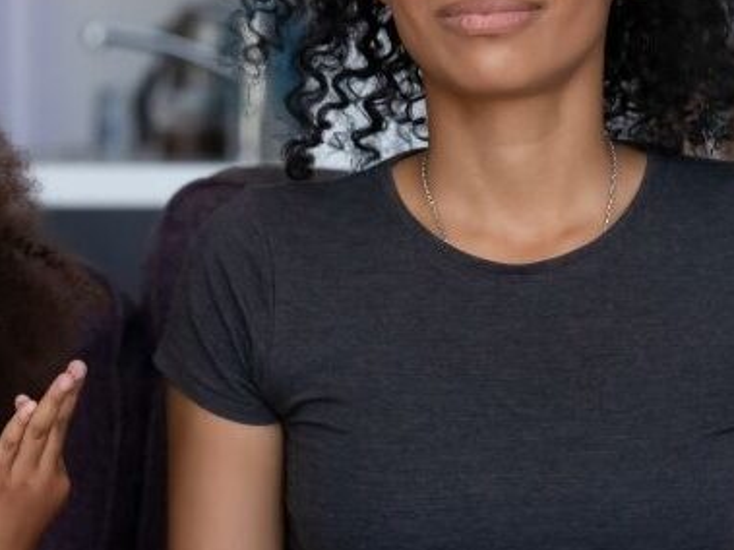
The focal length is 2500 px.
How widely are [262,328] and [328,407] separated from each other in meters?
0.07

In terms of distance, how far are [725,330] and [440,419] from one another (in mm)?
200

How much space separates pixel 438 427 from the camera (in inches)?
65.6

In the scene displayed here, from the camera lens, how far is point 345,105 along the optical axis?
1.90 meters

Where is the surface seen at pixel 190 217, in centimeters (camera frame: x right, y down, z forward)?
(-14, -5, 199)

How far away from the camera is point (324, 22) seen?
1.89 metres

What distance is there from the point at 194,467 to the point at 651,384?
314mm

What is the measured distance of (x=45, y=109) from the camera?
6145mm

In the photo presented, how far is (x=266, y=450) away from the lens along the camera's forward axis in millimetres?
1714

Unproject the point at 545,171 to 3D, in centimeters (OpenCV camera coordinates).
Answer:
(12, -7, 174)

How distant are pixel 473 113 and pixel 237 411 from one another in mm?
263

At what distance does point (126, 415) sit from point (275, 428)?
0.29 metres

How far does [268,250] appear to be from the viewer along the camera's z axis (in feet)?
5.71

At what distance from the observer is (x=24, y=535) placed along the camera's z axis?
1646mm

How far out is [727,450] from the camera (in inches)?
66.1

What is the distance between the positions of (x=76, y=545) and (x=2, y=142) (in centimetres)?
32

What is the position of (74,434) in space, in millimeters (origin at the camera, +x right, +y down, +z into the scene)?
(-229, 125, 1947)

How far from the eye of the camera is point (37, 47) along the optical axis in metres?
6.13
